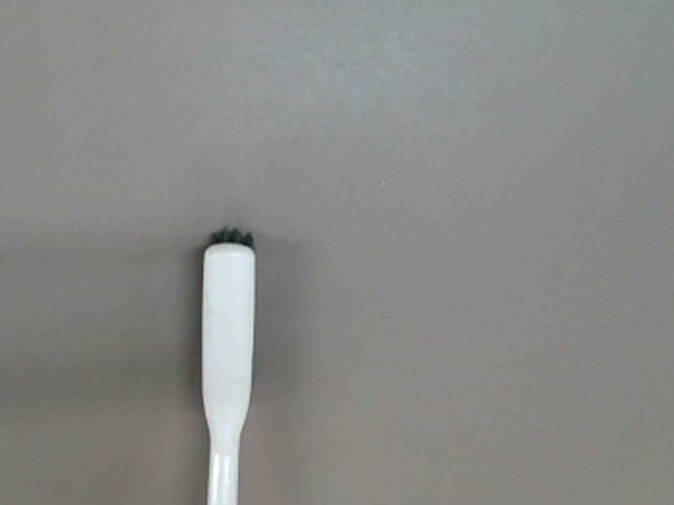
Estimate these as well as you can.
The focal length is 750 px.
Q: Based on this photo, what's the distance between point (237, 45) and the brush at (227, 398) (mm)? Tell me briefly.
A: A straight line from point (237, 45) to the brush at (227, 398) would be 272 mm long.
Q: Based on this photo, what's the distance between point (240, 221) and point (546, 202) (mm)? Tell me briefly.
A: A straight line from point (240, 221) to point (546, 202) would be 248 mm long.
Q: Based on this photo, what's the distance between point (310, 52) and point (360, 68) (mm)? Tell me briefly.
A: A straight line from point (310, 52) to point (360, 68) would be 40 mm long.
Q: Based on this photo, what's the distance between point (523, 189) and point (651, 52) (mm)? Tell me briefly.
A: A straight line from point (523, 189) to point (651, 52) would be 143 mm long.
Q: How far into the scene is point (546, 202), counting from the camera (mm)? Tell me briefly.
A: Point (546, 202) has a depth from the camera of 623 mm.
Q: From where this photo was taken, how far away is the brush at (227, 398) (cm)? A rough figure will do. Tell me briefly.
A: Along the camera's viewing axis, the brush at (227, 398) is 57 cm out.
